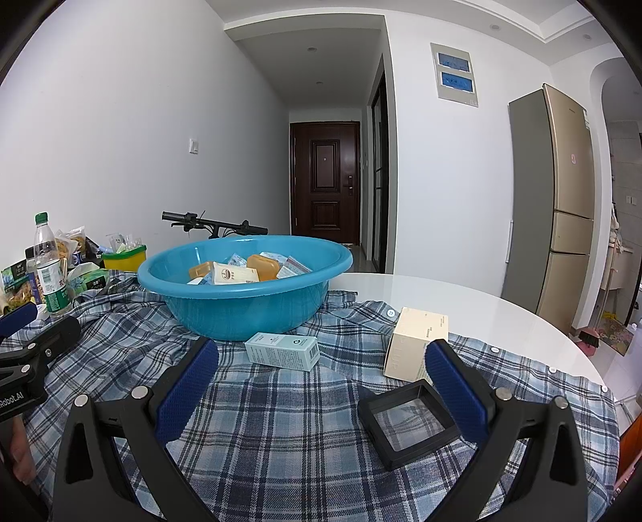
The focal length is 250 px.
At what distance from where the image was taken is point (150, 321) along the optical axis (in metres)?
0.335

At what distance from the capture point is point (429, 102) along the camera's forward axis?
4.105 feet

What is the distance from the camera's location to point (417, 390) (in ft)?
0.645

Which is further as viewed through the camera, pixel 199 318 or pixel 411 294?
pixel 411 294

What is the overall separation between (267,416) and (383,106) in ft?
9.028

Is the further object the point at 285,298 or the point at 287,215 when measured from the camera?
the point at 287,215

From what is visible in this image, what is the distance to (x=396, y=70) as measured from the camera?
1202 mm

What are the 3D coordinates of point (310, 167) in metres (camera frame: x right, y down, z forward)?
(-0.163, -1.745, 4.026)

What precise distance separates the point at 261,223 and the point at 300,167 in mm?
1800

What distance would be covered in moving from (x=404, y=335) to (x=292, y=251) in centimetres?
34.3

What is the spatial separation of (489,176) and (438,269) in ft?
2.571

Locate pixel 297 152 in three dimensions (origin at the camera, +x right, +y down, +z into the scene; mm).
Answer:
(-395, -2017, 3962)

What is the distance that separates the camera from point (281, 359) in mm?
245

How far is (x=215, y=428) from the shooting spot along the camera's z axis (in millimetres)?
168

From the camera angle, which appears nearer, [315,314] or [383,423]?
[383,423]

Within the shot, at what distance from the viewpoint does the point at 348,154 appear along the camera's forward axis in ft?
12.735

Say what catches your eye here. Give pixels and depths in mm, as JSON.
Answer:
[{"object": "teal box", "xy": [283, 351], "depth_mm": 241}, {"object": "round blue plastic basin", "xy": [241, 309], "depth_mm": 261}, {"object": "plaid shirt", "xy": [281, 434], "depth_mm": 171}, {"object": "cream carton", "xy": [413, 345], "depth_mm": 214}]

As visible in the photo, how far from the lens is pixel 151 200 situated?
3.160 ft
